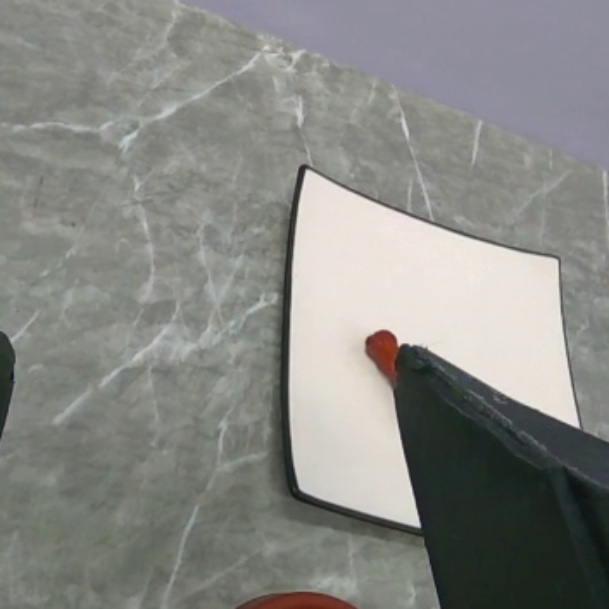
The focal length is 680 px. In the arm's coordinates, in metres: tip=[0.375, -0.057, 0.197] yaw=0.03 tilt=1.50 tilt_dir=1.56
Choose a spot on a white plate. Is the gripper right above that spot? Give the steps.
White plate: at (373, 266)
Where the gripper would land: (40, 541)
Gap right in the picture ≈ 0.177 m
Gap up in the picture ≈ 0.182 m
Picture right, in the arm's axes = (cos(yaw), sin(yaw)) = (cos(0.03), sin(0.03)) = (1.000, 0.030)
Picture up, in the arm's axes = (-sin(yaw), cos(yaw)) = (-0.030, 1.000)
Move = gap right × picture right + gap up × picture up = 0.177 × (1.000, 0.030) + 0.182 × (-0.030, 1.000) = (0.172, 0.187) m
Target = tip + move = (0.375, -0.057) + (0.172, 0.187) = (0.547, 0.130) m
Length of the move = √(0.172² + 0.187²) = 0.254 m
Lined up (within 0.02 m)? 0.254 ≥ 0.02, so no
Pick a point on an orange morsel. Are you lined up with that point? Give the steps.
Orange morsel: at (380, 344)
Where the gripper would land: (40, 541)
Gap right in the picture ≈ 0.170 m
Gap up in the picture ≈ 0.122 m
Picture right, in the arm's axes = (cos(yaw), sin(yaw)) = (cos(0.03), sin(0.03)) = (1.000, 0.030)
Picture up, in the arm's axes = (-sin(yaw), cos(yaw)) = (-0.030, 1.000)
Move = gap right × picture right + gap up × picture up = 0.170 × (1.000, 0.030) + 0.122 × (-0.030, 1.000) = (0.166, 0.127) m
Target = tip + move = (0.375, -0.057) + (0.166, 0.127) = (0.541, 0.070) m
Length of the move = √(0.166² + 0.127²) = 0.209 m
Lined up (within 0.02 m)? 0.209 ≥ 0.02, so no
